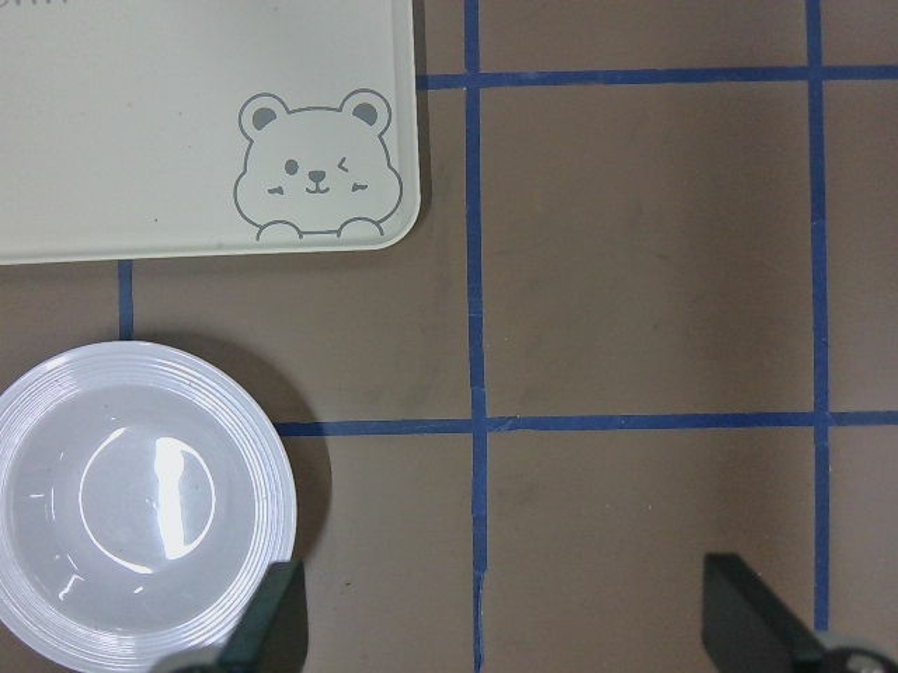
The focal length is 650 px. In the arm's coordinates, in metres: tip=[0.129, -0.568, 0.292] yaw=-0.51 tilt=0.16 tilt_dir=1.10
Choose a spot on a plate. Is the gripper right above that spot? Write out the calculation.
Plate: pixel (135, 505)
Going straight down, the gripper lands at: (474, 440)
Error right in the picture ~ -0.236 m
Error up in the picture ~ -0.038 m
Picture right, in the arm's axes = (cos(yaw), sin(yaw)) = (cos(-0.51), sin(-0.51)) = (0.873, -0.488)
Picture up, in the arm's axes = (-sin(yaw), cos(yaw)) = (0.488, 0.873)
Move = error right * picture right + error up * picture up = -0.236 * (0.873, -0.488) + (-0.038) * (0.488, 0.873) = (-0.225, 0.082) m
Target = tip + move = (0.129, -0.568) + (-0.225, 0.082) = (-0.096, -0.486) m
Distance to move = sqrt((-0.225)**2 + 0.082**2) = 0.239 m
Lined up (within 0.02 m)? 0.239 >= 0.02, so no
